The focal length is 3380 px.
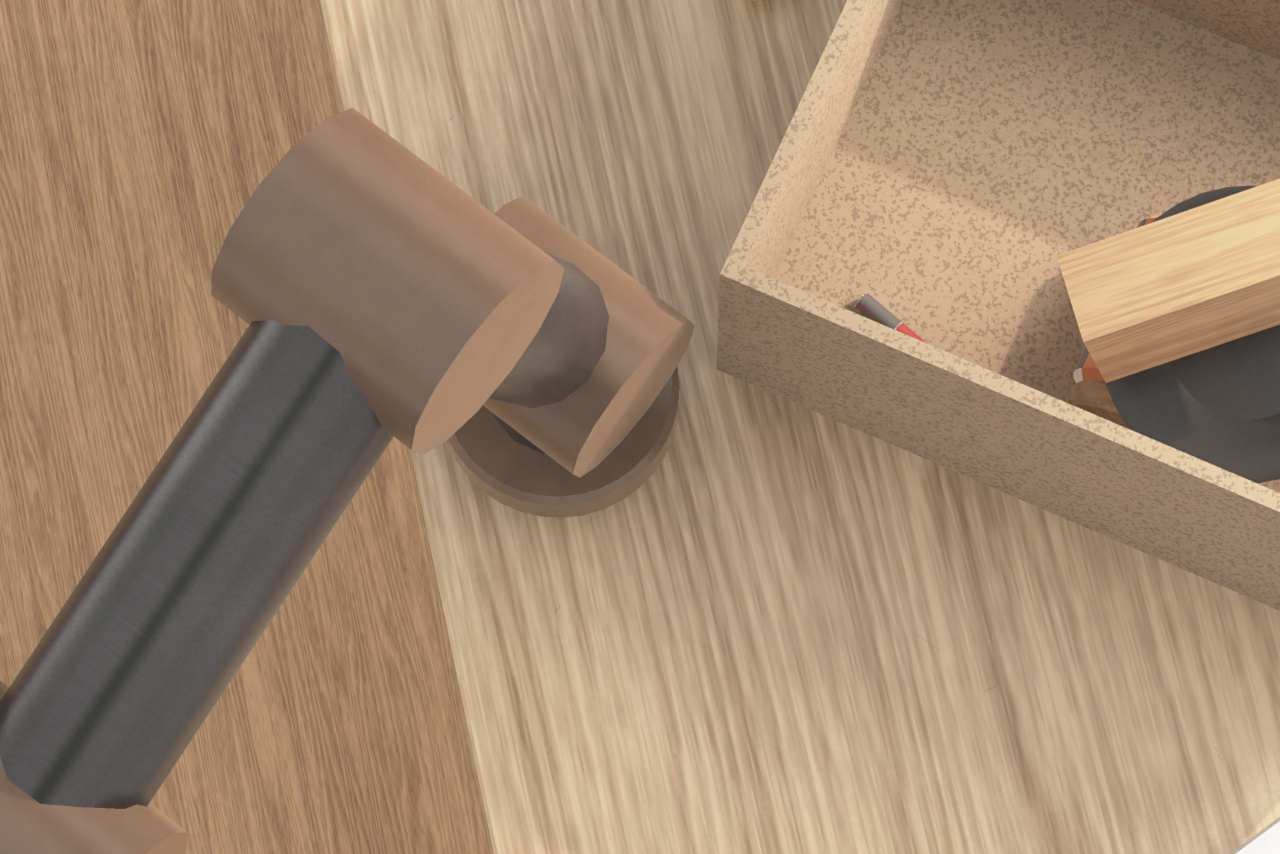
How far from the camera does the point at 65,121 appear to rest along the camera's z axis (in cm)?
262.3

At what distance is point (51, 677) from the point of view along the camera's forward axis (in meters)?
1.38

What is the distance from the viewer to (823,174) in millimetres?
1872

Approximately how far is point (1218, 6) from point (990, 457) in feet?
0.96

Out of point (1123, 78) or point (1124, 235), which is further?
point (1123, 78)

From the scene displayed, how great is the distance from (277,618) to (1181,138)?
910 millimetres

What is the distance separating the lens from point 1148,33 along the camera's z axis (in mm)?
1892

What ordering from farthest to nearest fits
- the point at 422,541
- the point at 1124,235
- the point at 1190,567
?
the point at 422,541, the point at 1190,567, the point at 1124,235

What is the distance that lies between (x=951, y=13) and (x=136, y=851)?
0.76 m

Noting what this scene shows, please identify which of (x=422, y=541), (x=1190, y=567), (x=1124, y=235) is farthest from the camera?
(x=422, y=541)

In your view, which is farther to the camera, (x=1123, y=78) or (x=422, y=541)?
(x=422, y=541)

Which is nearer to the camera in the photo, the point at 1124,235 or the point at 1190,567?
the point at 1124,235

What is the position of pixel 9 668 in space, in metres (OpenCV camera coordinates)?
(-0.468, 0.179, 2.510)

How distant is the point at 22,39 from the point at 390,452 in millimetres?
445

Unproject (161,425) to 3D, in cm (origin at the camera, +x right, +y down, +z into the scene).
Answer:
(-36.2, -0.1, 255.8)

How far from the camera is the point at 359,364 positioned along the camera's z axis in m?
1.36

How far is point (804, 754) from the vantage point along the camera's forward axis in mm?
1791

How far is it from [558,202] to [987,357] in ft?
0.83

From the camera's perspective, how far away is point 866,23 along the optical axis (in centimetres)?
176.6

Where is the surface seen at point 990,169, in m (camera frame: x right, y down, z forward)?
(0.194, -0.143, 1.872)

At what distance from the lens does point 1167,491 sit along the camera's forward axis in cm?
169.6

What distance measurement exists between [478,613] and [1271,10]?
1.768 ft

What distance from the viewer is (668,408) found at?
1.80 meters
